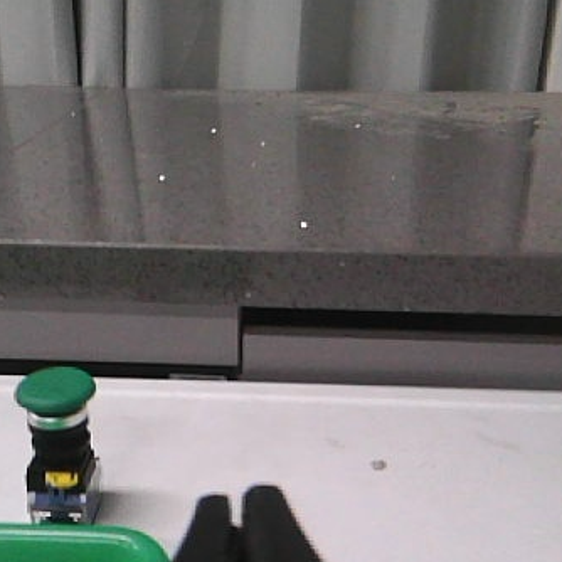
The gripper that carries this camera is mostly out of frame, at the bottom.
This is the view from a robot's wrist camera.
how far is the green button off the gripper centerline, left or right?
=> left by 0.087 m
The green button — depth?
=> roughly 0.393 m
